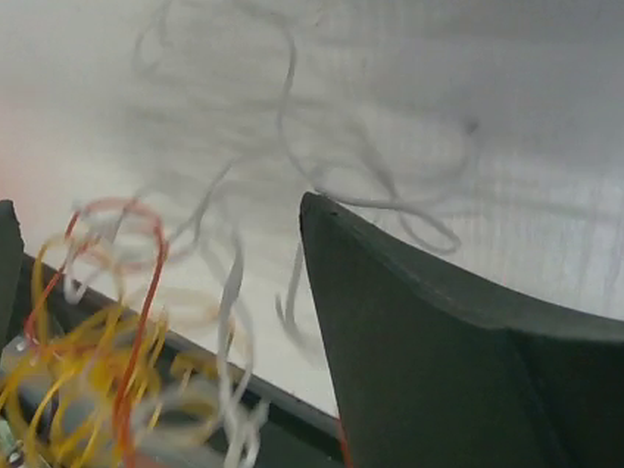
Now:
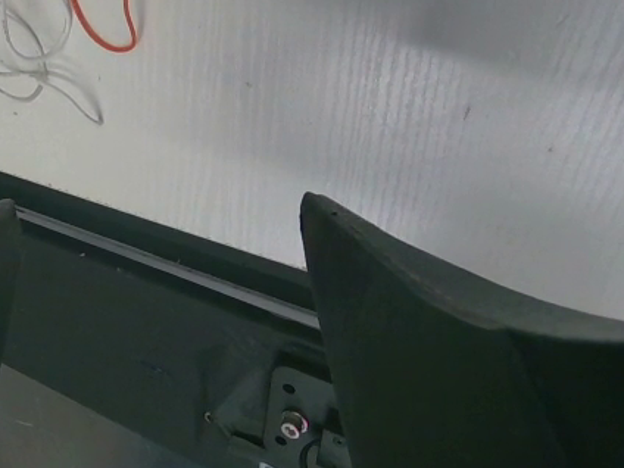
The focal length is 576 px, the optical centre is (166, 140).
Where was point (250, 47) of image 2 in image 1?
out of view
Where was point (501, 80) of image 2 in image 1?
out of view
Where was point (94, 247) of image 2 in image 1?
out of view
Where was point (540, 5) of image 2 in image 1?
out of view
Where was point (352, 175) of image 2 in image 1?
out of view
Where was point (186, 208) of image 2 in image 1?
out of view
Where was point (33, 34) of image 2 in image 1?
hidden
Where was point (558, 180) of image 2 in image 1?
out of view
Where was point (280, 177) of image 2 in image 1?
out of view
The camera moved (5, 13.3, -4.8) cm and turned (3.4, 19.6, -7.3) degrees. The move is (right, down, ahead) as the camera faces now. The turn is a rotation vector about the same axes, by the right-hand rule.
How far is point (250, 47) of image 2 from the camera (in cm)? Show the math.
In image 1: out of view, so can't triangulate
Estimated depth ≈ 22.4 cm
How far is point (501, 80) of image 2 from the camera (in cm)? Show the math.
In image 1: out of view, so can't triangulate
Estimated depth ≈ 18.5 cm
